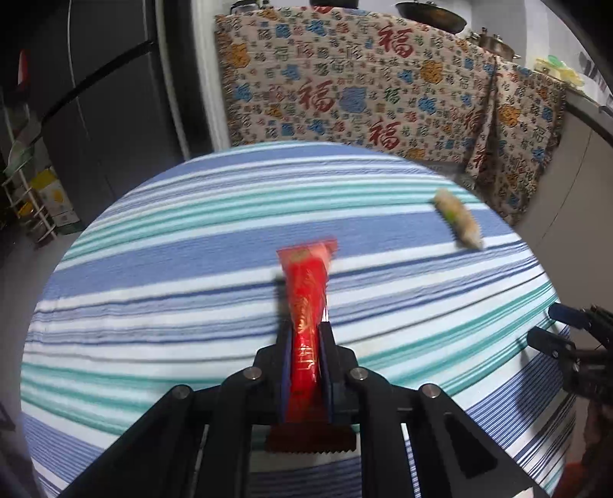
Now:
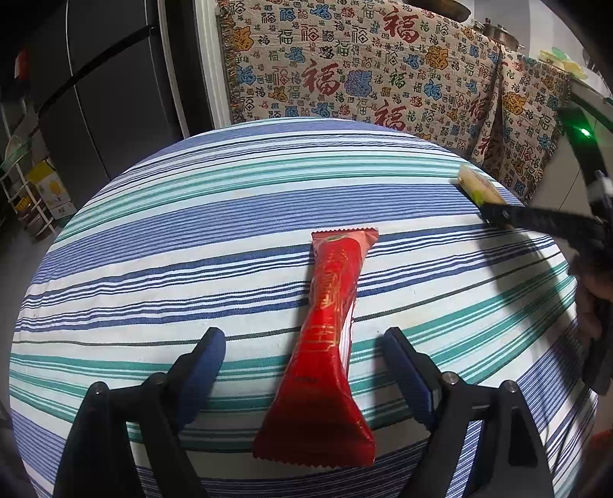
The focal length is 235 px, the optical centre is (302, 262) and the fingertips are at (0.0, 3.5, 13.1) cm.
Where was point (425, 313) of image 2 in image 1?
[384, 343]
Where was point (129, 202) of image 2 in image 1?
[131, 228]
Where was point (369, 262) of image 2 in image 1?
[336, 296]
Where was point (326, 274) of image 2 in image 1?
[298, 299]
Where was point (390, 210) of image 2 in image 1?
[363, 243]
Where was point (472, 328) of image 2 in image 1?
[429, 357]
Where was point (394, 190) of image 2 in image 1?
[371, 221]
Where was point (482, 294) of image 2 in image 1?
[442, 325]
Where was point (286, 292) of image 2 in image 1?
[263, 323]
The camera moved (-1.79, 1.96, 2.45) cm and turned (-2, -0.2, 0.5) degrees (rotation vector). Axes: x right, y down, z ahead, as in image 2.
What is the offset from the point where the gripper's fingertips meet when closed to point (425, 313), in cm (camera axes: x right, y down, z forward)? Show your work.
Same point in image 1: (384, 343)
Lens distortion: too large to triangulate
Depth by eye ~ 12.6 cm
Right of the camera ~ 7.5 cm
Down from the camera ~ 3.1 cm
From the fingertips = (right, down, depth) - fingertips = (7.5, 3.1, 12.6) - (0.0, 3.5, 13.1) = (7.5, -0.4, -0.5) cm
Is that point where the fingertips would close? no
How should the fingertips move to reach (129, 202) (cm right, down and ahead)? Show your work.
Same point in image 1: (131, 228)
Lens distortion: too large to triangulate
Depth by eye ~ 19.6 cm
Right of the camera ~ -18.6 cm
Down from the camera ~ -6.5 cm
From the fingertips = (right, down, depth) - fingertips = (-18.6, -6.5, 19.6) - (0.0, 3.5, 13.1) = (-18.6, -10.0, 6.5) cm
Is that point where the fingertips would close? no
